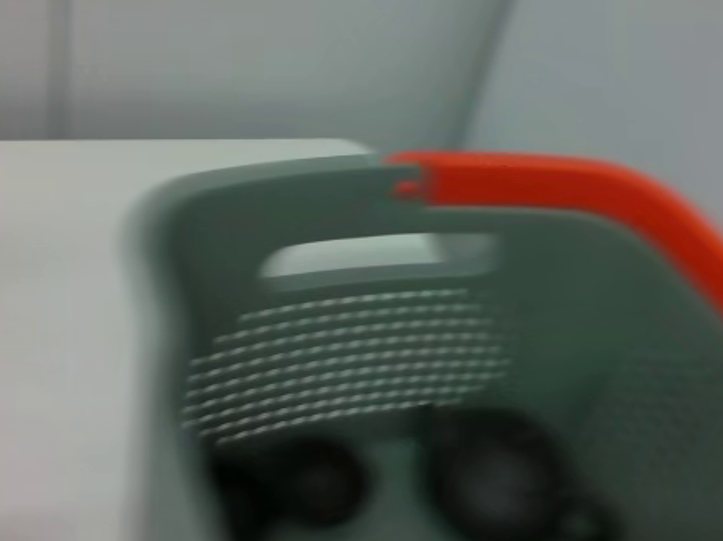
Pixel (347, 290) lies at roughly 17 inches from the camera.
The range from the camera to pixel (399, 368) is 19 inches.
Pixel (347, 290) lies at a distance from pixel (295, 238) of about 2 inches.
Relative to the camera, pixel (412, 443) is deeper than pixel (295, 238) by 6 inches.
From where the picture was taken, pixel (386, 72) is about 30 inches away.
